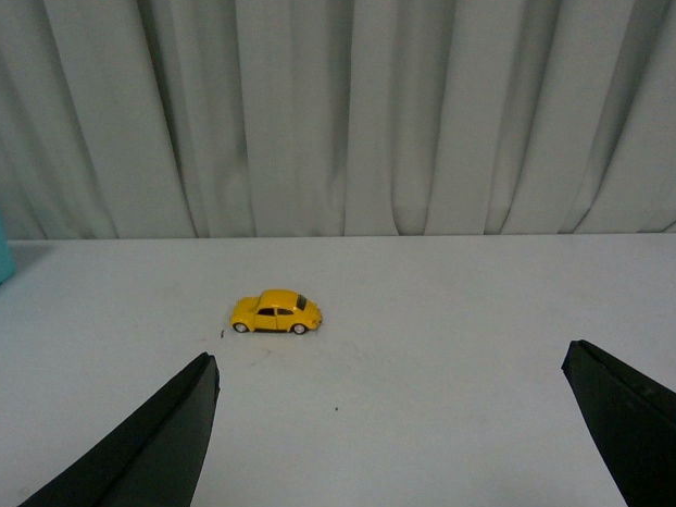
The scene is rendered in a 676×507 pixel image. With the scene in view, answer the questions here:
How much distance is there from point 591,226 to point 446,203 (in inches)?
8.81

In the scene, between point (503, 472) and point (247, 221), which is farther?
point (247, 221)

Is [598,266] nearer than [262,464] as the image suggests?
No

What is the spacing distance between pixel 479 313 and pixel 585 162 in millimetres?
261

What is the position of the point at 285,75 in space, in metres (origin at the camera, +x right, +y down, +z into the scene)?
(-0.064, -0.216, 0.527)

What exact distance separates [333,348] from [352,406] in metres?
0.082

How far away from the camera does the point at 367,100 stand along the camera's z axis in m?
0.537

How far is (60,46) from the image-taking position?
50.1 centimetres

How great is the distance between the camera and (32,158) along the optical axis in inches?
23.20

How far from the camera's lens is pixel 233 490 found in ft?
1.105

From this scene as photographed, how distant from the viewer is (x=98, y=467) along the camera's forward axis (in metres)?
0.068

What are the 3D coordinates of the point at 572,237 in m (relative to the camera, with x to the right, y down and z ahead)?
(0.374, -0.025, 0.687)

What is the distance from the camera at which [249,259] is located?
25.79 inches

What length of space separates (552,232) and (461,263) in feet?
0.459

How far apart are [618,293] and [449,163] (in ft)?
0.978

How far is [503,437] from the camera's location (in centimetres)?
37.3

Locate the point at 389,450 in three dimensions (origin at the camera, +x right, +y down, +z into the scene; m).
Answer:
(0.044, 0.168, 0.365)

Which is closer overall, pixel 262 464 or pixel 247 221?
pixel 262 464

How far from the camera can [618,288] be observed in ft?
1.987

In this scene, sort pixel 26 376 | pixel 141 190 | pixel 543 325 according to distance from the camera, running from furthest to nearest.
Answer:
pixel 141 190 > pixel 543 325 > pixel 26 376

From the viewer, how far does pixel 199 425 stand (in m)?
0.090

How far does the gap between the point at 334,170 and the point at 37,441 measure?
44.5 cm

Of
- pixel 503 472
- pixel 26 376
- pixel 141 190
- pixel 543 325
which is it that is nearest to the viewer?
pixel 503 472
